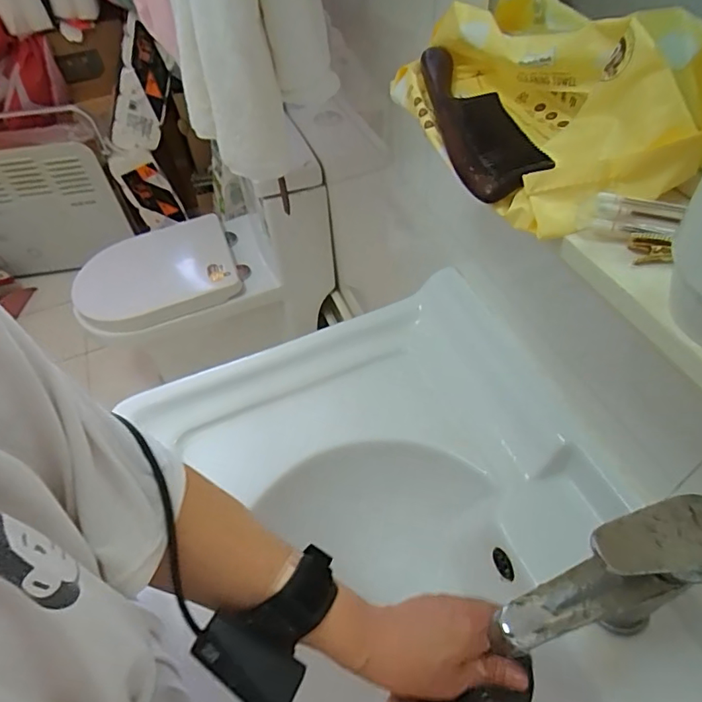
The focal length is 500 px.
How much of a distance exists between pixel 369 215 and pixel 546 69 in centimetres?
91.0

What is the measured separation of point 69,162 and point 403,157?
1.131 meters

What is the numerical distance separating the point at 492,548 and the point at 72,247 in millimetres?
1761

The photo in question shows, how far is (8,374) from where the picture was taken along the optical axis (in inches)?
9.69

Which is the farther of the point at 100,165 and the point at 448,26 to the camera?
the point at 100,165

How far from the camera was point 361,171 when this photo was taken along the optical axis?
1125 millimetres

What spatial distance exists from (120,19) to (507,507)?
69.72 inches

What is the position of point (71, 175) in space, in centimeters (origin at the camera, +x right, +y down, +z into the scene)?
(-89.5, -56.5, 163.1)

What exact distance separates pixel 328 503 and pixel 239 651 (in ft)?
0.805

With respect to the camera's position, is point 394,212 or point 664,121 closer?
point 664,121

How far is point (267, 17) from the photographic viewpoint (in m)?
0.529

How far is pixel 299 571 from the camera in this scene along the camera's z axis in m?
0.354

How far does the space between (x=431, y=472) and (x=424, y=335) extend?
0.165m

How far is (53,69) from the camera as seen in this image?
1595 millimetres

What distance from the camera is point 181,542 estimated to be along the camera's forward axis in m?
0.330

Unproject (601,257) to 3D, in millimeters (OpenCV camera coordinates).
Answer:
(138, -52, 270)

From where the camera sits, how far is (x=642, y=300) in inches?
9.84

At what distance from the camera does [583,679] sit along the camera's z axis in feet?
1.388

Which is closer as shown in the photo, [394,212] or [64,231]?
[394,212]

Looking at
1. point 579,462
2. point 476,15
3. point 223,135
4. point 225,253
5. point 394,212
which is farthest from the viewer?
point 225,253

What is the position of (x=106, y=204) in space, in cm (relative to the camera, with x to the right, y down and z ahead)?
(-81.5, -49.3, 170.2)

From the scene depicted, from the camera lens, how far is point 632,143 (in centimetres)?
27.6

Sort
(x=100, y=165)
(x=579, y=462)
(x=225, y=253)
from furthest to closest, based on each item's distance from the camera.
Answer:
(x=100, y=165), (x=225, y=253), (x=579, y=462)
